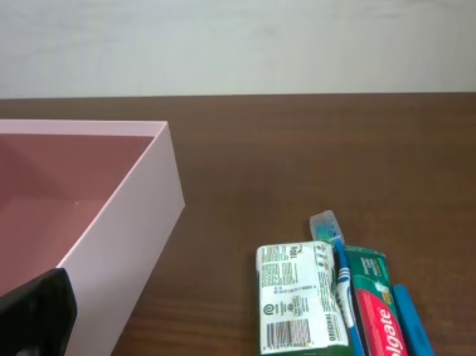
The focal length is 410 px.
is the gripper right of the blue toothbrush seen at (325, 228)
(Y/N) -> N
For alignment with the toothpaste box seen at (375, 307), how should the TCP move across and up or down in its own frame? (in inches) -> It's 2.7 inches to the right and 5.5 inches down.
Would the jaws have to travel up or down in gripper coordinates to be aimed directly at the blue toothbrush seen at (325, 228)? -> The gripper should go down.
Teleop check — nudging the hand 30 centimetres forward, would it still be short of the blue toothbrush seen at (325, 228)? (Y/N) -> N
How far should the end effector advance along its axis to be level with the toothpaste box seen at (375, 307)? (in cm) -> Close to 12.7 centimetres.
